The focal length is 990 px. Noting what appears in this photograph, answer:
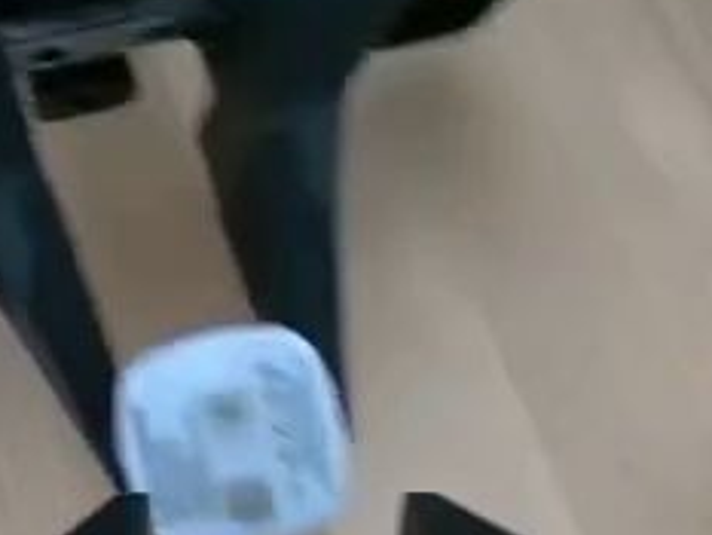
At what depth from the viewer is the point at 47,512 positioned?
0.196 m

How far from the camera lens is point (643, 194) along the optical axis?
226mm

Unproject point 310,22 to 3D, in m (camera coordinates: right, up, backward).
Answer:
(-0.008, 0.038, -0.163)

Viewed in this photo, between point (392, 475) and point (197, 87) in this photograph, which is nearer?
point (392, 475)

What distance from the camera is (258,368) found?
12.8 cm

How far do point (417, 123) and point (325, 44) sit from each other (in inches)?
2.80

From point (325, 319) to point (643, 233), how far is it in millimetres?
90

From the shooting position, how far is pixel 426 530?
9.9cm

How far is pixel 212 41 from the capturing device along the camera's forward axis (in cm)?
18.2

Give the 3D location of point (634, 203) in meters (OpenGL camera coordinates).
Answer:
(0.057, 0.013, -0.226)

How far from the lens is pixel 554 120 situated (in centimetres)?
23.3

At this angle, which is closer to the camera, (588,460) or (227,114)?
(227,114)

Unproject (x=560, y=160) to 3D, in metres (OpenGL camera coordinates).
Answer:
(0.042, 0.022, -0.229)

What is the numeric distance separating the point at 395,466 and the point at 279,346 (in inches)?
3.17

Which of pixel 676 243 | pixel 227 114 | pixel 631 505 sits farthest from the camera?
pixel 676 243

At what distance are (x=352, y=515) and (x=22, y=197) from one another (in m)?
0.094

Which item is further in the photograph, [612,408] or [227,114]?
[612,408]

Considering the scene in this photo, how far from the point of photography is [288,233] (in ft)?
0.527

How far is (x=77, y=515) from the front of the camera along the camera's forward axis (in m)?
0.196

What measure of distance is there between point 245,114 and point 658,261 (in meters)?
0.100

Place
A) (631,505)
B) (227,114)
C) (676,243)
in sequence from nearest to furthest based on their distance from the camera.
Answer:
(227,114), (631,505), (676,243)

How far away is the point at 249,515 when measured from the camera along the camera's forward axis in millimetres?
127

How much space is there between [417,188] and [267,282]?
0.070 meters
